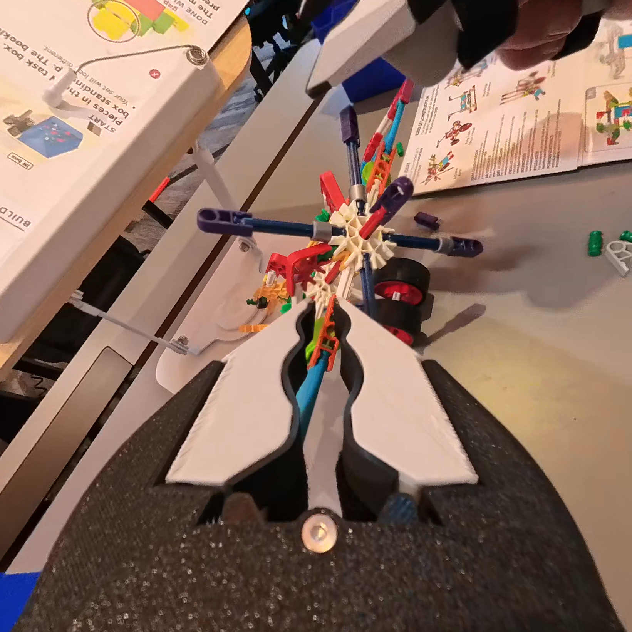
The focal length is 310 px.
Between the open booklet @ x=557, y=116 and the colourful rod-and-connector toy model @ x=357, y=240, the lens is nearest to the colourful rod-and-connector toy model.
The distance between the lens and the surface at x=230, y=30 is 236 mm.
In this photo, of the surface at x=481, y=334 and the surface at x=124, y=415, the one closer to the camera is the surface at x=481, y=334.
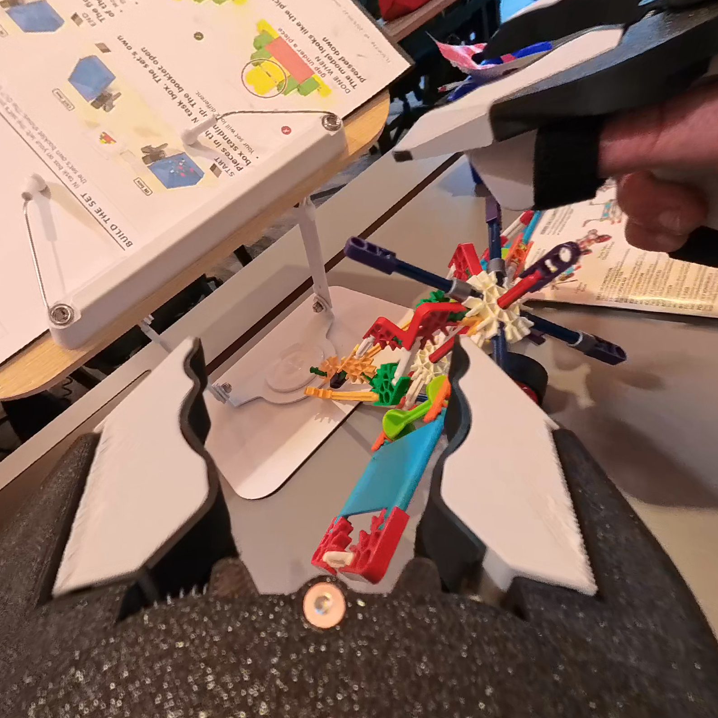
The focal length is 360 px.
Between the colourful rod-and-connector toy model @ x=425, y=360 and the surface at x=484, y=435, the lens is nearest to the surface at x=484, y=435.
The distance between the lens and the white base plate @ x=274, y=445 is 300 mm.
In this photo, of the instruction sheet @ x=110, y=102 and the white hub @ x=493, y=309, the one closer to the camera is the white hub.
